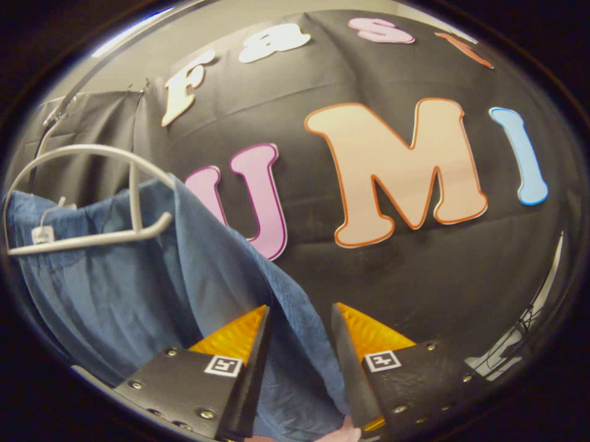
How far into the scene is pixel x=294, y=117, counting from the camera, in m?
0.357 meters
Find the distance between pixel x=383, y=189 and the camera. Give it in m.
0.315 meters
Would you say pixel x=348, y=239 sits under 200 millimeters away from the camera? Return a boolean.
false
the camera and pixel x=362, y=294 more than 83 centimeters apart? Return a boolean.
false
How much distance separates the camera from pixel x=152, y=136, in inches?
20.2 inches
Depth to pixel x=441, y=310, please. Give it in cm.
33.0 centimeters
